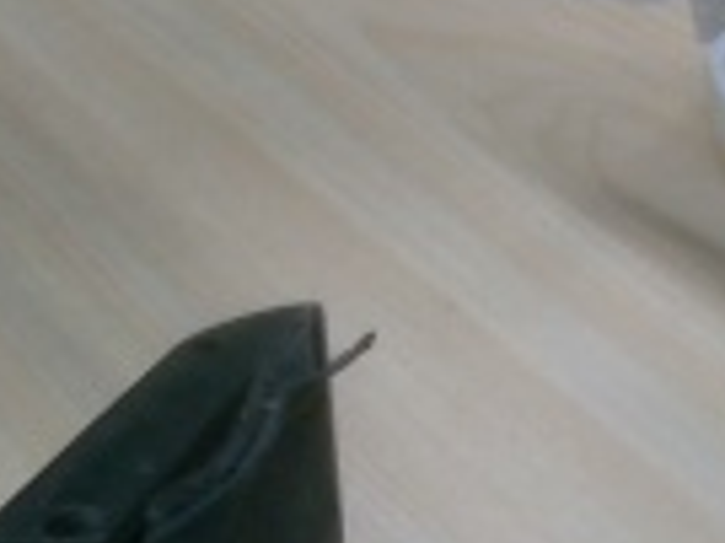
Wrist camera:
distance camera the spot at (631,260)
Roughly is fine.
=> 28 centimeters.
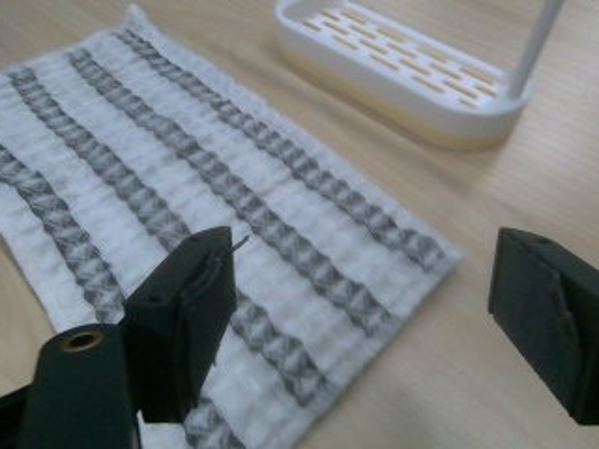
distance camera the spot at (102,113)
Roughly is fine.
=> 24 centimeters.
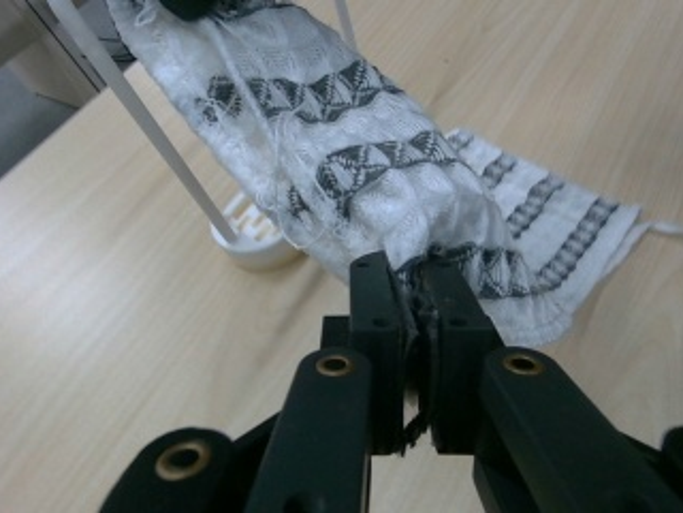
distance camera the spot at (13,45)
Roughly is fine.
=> 137 centimeters.
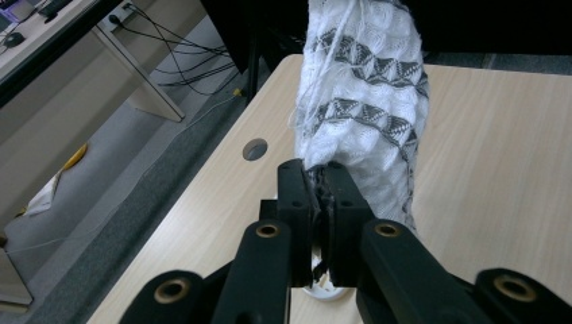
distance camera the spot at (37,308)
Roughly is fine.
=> 131 centimeters.
